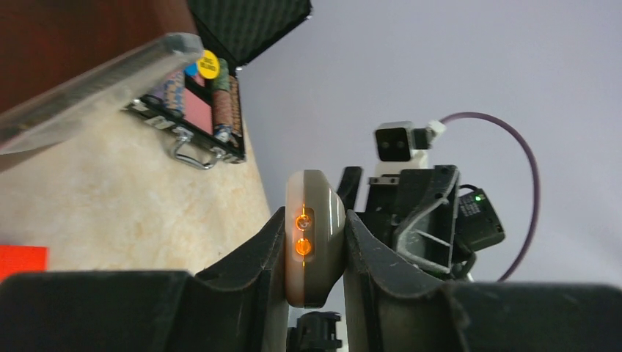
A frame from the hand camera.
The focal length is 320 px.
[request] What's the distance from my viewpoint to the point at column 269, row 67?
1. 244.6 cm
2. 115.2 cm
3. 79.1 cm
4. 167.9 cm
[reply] 3. 79.1 cm
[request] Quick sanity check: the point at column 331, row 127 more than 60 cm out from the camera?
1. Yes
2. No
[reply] 1. Yes
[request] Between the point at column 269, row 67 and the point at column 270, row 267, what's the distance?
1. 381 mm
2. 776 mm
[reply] 2. 776 mm
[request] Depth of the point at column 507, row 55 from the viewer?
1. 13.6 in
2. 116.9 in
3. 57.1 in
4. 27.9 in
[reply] 4. 27.9 in
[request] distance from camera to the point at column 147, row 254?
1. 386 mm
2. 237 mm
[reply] 1. 386 mm
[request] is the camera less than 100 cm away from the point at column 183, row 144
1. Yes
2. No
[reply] 1. Yes
